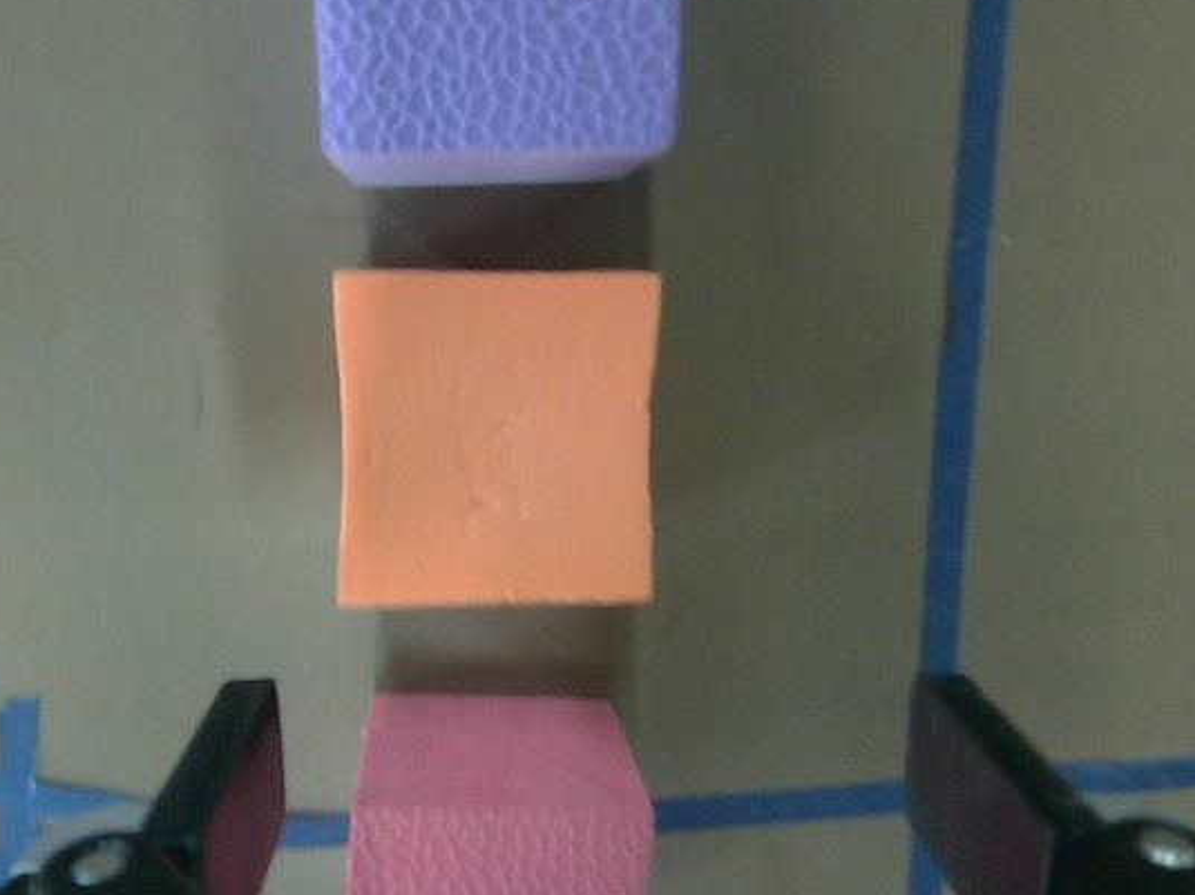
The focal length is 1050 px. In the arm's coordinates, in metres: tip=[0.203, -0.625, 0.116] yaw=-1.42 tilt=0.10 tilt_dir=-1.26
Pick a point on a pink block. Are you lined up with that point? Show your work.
Pink block: at (503, 815)
Going straight down, the gripper lands at: (562, 608)
Offset right in the image ≈ -0.011 m
Offset up in the image ≈ -0.042 m
Image right, in the arm's axes = (cos(yaw), sin(yaw)) = (cos(-1.42), sin(-1.42)) = (0.150, -0.989)
Image up, in the arm's axes = (-sin(yaw), cos(yaw)) = (0.989, 0.150)
Move = offset right × image right + offset up × image up = -0.011 × (0.150, -0.989) + (-0.042) × (0.989, 0.150) = (-0.043, 0.005) m
Goal = tip + move = (0.203, -0.625) + (-0.043, 0.005) = (0.160, -0.620) m
Distance to move = √((-0.043)² + 0.005²) = 0.043 m
Lined up (within 0.02 m)? 0.043 ≥ 0.02, so no
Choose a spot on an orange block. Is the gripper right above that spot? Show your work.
Orange block: at (492, 387)
Going straight down, the gripper lands at: (562, 608)
Offset right in the image ≈ -0.012 m
Offset up in the image ≈ 0.042 m
Image right, in the arm's axes = (cos(yaw), sin(yaw)) = (cos(-1.42), sin(-1.42)) = (0.150, -0.989)
Image up, in the arm's axes = (-sin(yaw), cos(yaw)) = (0.989, 0.150)
Move = offset right × image right + offset up × image up = -0.012 × (0.150, -0.989) + 0.042 × (0.989, 0.150) = (0.040, 0.018) m
Goal = tip + move = (0.203, -0.625) + (0.040, 0.018) = (0.243, -0.607) m
Distance to move = √(0.040² + 0.018²) = 0.044 m
Lined up (within 0.02 m)? 0.044 ≥ 0.02, so no
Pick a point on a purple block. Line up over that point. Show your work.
Purple block: at (496, 47)
Going straight down, the gripper lands at: (562, 608)
Offset right in the image ≈ -0.011 m
Offset up in the image ≈ 0.099 m
Image right, in the arm's axes = (cos(yaw), sin(yaw)) = (cos(-1.42), sin(-1.42)) = (0.150, -0.989)
Image up, in the arm's axes = (-sin(yaw), cos(yaw)) = (0.989, 0.150)
Move = offset right × image right + offset up × image up = -0.011 × (0.150, -0.989) + 0.099 × (0.989, 0.150) = (0.096, 0.026) m
Goal = tip + move = (0.203, -0.625) + (0.096, 0.026) = (0.299, -0.599) m
Distance to move = √(0.096² + 0.026²) = 0.099 m
Lined up before moving (within 0.02 m)? 0.099 ≥ 0.02, so no
